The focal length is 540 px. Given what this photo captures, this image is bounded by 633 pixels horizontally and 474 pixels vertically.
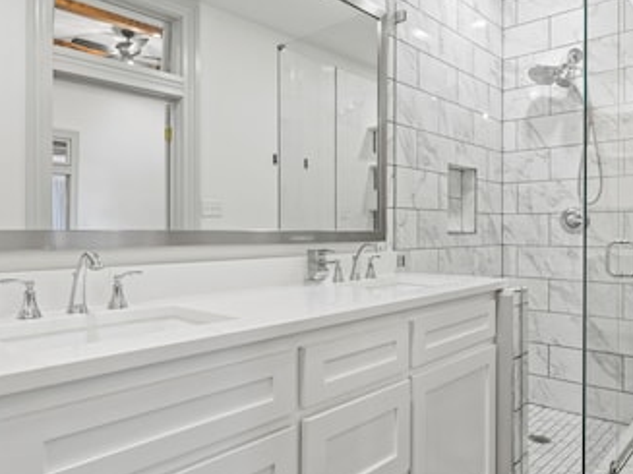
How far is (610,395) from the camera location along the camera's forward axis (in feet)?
7.49

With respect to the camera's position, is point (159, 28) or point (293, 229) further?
point (293, 229)

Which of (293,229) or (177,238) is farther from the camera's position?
(293,229)

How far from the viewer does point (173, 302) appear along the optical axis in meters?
1.51

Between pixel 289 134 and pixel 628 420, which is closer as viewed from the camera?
pixel 289 134

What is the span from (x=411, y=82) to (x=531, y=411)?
202cm

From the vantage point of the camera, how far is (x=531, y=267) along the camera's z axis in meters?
3.21

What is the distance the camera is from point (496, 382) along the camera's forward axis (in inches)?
79.2

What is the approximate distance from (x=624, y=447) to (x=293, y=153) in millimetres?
1953

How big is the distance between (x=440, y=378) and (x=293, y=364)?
652 millimetres

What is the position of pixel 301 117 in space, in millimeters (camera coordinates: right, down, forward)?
(-54, -456, 2054)

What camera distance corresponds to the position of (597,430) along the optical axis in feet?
6.89

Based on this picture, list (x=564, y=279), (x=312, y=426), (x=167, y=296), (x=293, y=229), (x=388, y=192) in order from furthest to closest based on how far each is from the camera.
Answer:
1. (x=564, y=279)
2. (x=388, y=192)
3. (x=293, y=229)
4. (x=167, y=296)
5. (x=312, y=426)

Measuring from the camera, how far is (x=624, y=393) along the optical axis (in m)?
2.45

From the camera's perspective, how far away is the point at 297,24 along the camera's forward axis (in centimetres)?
203

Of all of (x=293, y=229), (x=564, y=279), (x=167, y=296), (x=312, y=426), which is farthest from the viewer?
(x=564, y=279)

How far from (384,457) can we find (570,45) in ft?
8.74

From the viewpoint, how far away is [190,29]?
167 cm

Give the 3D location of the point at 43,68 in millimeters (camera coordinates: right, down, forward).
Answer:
(-671, -417, 1361)

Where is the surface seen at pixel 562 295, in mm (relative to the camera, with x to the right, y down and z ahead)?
(1425, 335, 3077)

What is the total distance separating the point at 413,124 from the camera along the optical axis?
2584 millimetres

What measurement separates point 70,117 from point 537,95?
271 centimetres

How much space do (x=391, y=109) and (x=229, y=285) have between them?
1.19m
